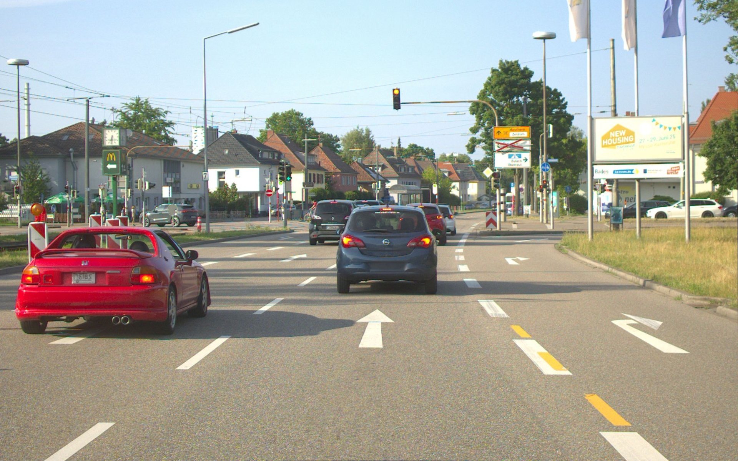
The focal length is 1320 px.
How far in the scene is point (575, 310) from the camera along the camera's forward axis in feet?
61.2

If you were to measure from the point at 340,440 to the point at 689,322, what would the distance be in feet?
32.7

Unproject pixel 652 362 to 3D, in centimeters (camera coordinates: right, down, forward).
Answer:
(278, 132, 1281)

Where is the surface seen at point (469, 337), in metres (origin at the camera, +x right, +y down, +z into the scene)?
(1.18, 1.26, 15.08)

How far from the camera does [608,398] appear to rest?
1031 centimetres

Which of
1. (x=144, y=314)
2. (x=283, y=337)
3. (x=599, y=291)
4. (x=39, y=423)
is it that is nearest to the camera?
(x=39, y=423)

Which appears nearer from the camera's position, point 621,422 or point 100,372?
point 621,422

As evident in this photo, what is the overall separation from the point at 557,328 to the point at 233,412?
291 inches

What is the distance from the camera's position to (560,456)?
8.08 meters

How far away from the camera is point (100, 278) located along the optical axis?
14.0 meters

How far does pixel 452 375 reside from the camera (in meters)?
11.5

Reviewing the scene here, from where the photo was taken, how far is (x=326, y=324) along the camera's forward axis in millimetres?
16527

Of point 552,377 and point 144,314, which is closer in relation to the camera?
point 552,377

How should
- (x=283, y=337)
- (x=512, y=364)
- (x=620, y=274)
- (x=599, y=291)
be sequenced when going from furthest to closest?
(x=620, y=274) > (x=599, y=291) > (x=283, y=337) > (x=512, y=364)

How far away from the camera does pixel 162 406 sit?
382 inches

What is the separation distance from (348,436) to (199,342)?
593 centimetres

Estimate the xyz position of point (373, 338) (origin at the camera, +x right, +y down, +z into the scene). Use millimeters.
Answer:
(71, 1234, 14544)

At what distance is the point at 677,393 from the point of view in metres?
10.7

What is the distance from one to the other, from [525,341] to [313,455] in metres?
6.92

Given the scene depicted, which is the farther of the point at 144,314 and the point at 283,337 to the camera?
the point at 283,337

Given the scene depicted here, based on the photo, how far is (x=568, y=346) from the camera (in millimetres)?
14097

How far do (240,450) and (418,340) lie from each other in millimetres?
6585

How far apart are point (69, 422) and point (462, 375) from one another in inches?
154
